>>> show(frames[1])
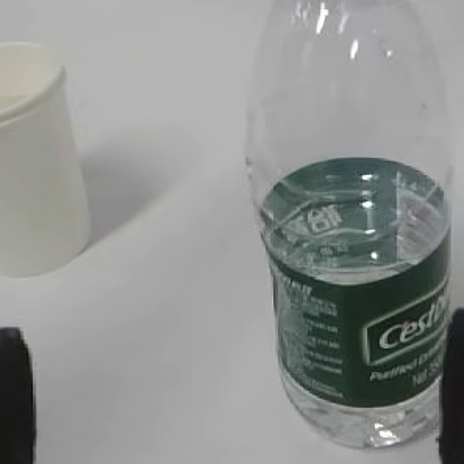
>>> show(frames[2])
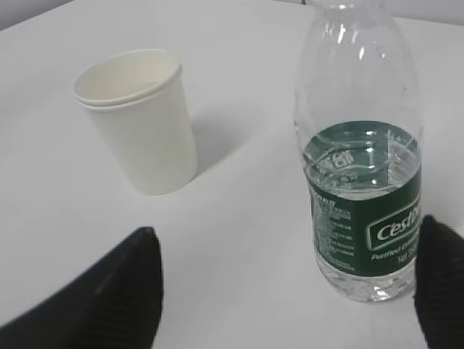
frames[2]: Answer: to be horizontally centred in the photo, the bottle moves left.
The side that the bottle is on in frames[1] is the right.
